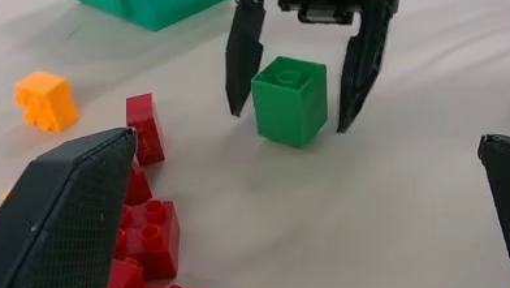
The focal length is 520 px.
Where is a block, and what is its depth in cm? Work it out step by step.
Position in the image: (289, 100)
Endpoints: (289, 57), (289, 145)
Span in the image = 145 - 57 = 88 px
Actual span ≈ 5.1 cm
Depth = focal length * actual span / span in the image = 520 * 5.1 / 88 = 30.1 cm
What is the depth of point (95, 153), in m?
0.081
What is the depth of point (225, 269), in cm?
22.8
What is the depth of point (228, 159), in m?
0.294
